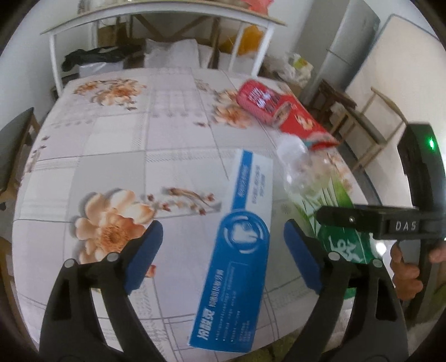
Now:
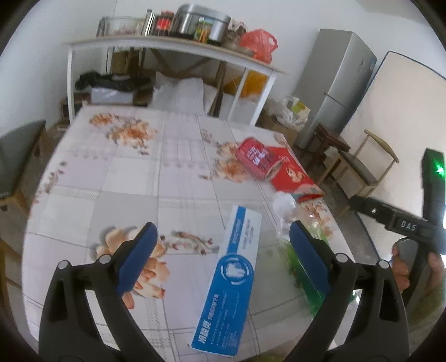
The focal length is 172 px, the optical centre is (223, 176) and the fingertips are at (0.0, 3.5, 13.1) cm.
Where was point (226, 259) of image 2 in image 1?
[231, 218]
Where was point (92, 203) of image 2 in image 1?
[72, 171]
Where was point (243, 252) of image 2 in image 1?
[254, 208]
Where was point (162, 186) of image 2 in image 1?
[151, 138]
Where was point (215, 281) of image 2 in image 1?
[217, 251]
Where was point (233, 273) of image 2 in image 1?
[242, 238]
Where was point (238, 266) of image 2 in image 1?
[248, 227]
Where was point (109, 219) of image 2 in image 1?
[91, 185]
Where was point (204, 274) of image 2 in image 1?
[204, 241]
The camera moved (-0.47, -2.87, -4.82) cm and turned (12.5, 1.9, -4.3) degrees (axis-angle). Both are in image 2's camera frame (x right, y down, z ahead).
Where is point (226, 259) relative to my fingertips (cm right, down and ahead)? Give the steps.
Same point in image 1: (231, 218)
Lens distortion: small
Without the rotation = (231, 218) rotated by (-12.5, -1.9, 4.3) degrees = (221, 261)
Shift in x = 221 − 226 = -5 px, too small to triangulate
Estimated depth ≈ 17.6 cm
Right of the camera ≈ 0.3 cm
Down from the camera ≈ 9.2 cm
From the fingertips = (right, down, depth) − fingertips = (0.3, 9.2, 17.6) − (0.0, 3.5, 13.1) = (0.3, 5.7, 4.5) cm
Between the fingers? no
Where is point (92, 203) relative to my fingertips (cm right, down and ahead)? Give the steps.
Same point in image 1: (72, 171)
Lens distortion: too large to triangulate
Estimated depth ≈ 19.8 cm
Right of the camera ≈ -19.6 cm
Down from the camera ≈ 4.0 cm
From the fingertips = (right, down, depth) − fingertips = (-19.6, 4.0, 19.8) − (0.0, 3.5, 13.1) = (-19.6, 0.5, 6.7) cm
Between the fingers? no
